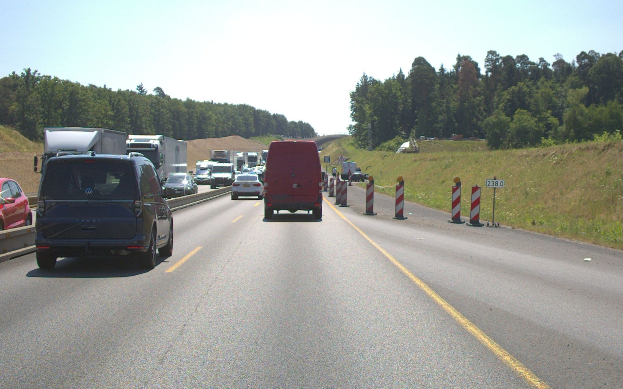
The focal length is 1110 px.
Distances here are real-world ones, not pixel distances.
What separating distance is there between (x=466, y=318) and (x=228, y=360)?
3609 mm

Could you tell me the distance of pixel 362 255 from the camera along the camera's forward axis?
20432mm

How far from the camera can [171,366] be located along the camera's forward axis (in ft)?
28.7

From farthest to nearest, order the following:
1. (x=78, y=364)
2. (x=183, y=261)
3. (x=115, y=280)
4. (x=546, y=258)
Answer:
(x=546, y=258)
(x=183, y=261)
(x=115, y=280)
(x=78, y=364)

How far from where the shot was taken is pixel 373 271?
17371 mm

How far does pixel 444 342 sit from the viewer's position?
10.1 meters

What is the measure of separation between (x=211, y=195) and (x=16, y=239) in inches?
1549

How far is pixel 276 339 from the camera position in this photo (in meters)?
10.3

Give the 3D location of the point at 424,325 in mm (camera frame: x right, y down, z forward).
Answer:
(1162, 1351, 11214)

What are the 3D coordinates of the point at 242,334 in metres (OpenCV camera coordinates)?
(-0.64, 1.37, 10.64)

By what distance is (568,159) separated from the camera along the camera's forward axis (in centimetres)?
5367

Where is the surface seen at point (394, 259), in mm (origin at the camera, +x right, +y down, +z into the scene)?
(1485, 1208, 19539)

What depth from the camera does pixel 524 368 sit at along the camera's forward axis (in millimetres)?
8807

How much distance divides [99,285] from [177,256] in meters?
4.84

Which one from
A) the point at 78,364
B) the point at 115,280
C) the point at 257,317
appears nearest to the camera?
the point at 78,364

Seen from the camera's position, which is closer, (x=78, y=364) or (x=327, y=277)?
(x=78, y=364)

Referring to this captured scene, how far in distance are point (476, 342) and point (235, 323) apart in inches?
104

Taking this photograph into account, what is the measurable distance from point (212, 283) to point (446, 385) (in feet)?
25.0

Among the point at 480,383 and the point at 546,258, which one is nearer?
the point at 480,383

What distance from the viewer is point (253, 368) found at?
8.80 metres

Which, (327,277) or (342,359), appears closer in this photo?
(342,359)

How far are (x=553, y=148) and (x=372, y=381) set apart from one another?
54360mm

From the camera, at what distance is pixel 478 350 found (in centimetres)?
967
